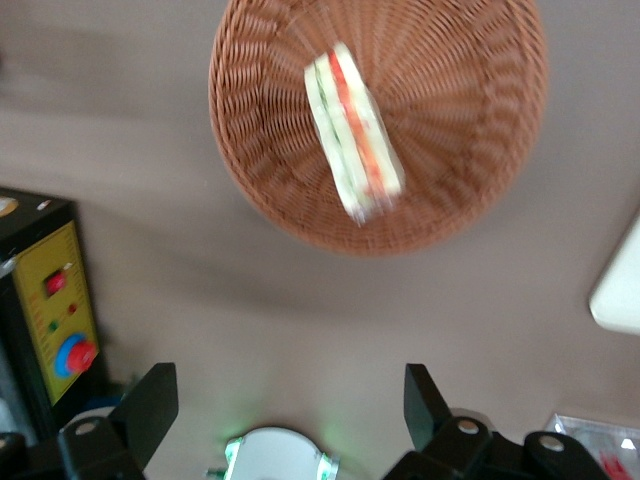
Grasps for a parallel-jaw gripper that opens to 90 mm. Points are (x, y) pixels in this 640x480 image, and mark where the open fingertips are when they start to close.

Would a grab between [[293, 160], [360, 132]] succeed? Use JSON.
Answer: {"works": false, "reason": "finger_hits_object"}

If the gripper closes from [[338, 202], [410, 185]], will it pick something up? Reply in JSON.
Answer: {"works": true}

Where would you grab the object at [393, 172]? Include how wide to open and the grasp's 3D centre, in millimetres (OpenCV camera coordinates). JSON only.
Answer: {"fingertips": [[314, 172], [403, 131]], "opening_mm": 81, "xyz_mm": [29, -77, 323]}

